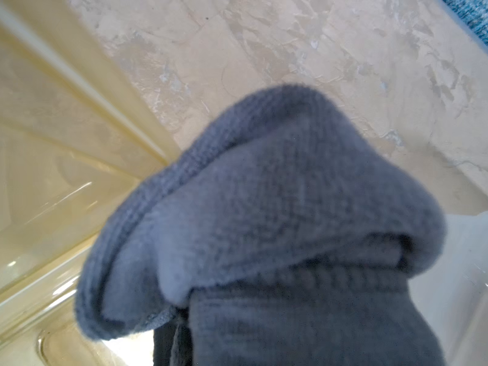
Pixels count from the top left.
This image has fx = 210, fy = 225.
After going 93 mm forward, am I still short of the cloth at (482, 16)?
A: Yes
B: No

A

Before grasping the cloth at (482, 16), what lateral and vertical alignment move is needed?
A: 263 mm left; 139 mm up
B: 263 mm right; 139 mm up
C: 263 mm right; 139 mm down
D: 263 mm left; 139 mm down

B

